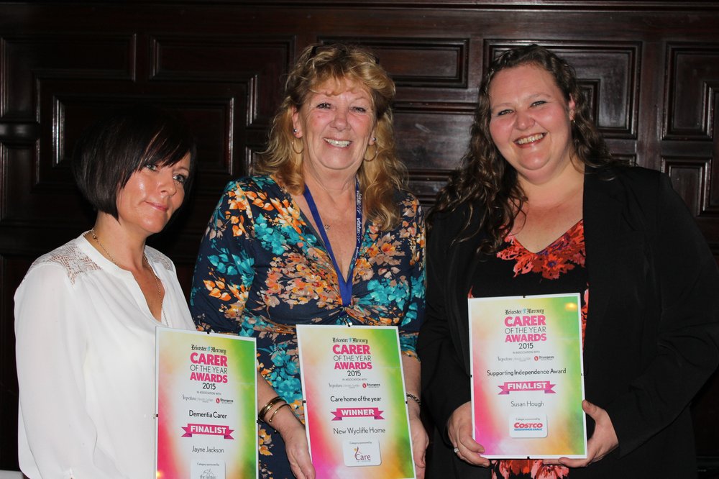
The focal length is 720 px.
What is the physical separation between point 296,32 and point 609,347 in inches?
90.7

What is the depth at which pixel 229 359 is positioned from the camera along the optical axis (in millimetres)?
1861

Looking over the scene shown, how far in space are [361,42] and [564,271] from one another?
75.8 inches

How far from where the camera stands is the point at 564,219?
2.22m

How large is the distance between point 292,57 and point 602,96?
1.54 m

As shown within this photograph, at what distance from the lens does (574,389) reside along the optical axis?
1.93 meters

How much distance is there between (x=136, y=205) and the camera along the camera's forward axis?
1.95 metres

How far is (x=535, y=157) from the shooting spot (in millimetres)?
2234

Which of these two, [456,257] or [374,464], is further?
[456,257]

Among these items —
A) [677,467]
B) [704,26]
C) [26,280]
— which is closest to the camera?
[26,280]

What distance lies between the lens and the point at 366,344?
199 centimetres

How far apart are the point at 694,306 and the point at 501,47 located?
189 cm

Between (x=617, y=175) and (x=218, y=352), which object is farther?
(x=617, y=175)

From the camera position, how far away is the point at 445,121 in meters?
3.62

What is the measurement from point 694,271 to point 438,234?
796mm

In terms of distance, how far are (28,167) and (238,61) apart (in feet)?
4.13

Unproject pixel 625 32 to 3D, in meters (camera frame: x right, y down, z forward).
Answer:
(1.29, -1.01, 3.50)

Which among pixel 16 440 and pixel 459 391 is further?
pixel 16 440

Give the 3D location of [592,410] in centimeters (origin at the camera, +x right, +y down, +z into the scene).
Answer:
(62, 46, 193)

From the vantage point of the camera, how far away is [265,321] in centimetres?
217

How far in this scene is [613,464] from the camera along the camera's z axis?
2.03 m

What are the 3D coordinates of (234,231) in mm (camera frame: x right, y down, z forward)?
(-369, -24, 2135)

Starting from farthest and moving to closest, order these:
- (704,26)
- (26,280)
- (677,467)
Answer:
(704,26) > (677,467) > (26,280)
